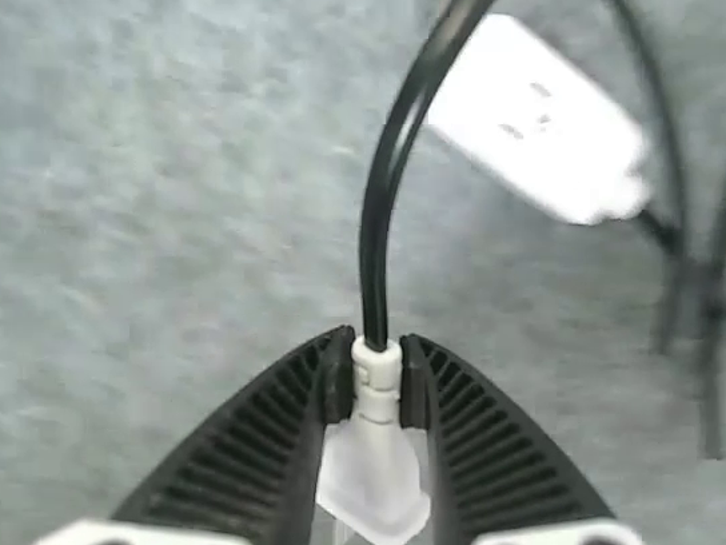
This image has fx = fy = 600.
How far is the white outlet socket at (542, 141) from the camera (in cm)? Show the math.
Actual span ~ 3.2 cm
Opposite edges: (509, 187), (588, 79)
Apparent span = sqrt((588 - 509)**2 + (187 - 79)**2) = 134 px
Distance from the camera = focal length * actual span / apparent span = 600 * 3.2 / 134 = 14.3 cm
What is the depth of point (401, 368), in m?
0.122
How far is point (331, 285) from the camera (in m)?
0.166
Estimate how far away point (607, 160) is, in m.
0.148
